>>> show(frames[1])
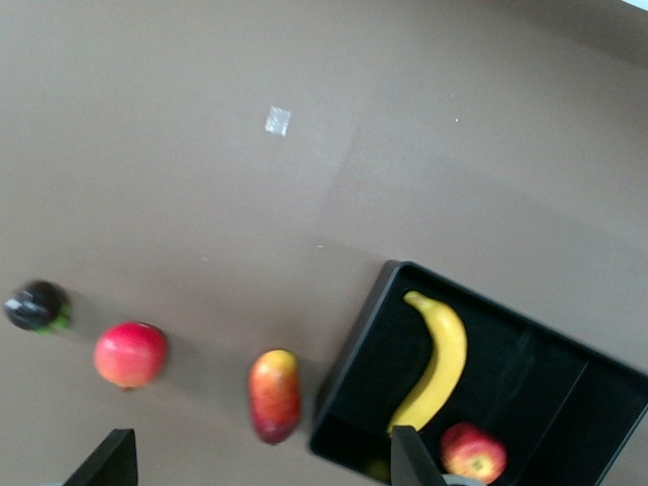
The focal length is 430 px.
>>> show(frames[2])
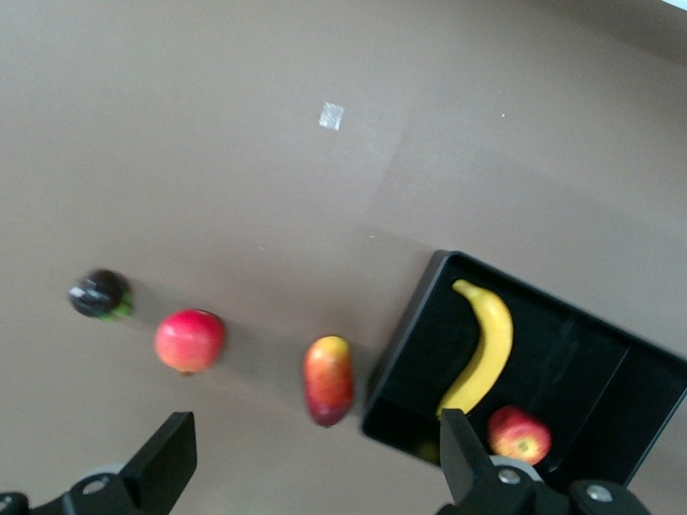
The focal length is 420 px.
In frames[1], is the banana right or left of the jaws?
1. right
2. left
1.
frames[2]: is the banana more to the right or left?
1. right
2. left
1.
